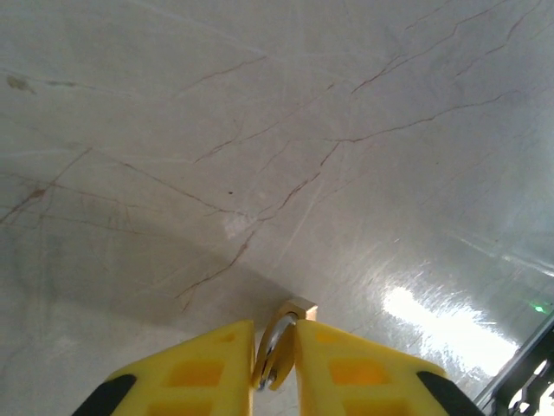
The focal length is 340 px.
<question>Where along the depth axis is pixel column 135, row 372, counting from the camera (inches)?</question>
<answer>2.5 inches from the camera.</answer>
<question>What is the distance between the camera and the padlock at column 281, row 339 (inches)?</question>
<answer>About 4.0 inches from the camera.</answer>
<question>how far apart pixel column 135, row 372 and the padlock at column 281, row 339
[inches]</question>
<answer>Close to 1.9 inches.</answer>
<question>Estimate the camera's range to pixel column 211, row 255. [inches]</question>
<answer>Depth: 3.9 inches.</answer>
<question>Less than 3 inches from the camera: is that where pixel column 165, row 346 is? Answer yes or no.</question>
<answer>No</answer>
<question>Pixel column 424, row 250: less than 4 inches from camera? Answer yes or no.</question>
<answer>No</answer>
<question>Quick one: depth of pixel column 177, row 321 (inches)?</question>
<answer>It's roughly 3.9 inches from the lens.</answer>
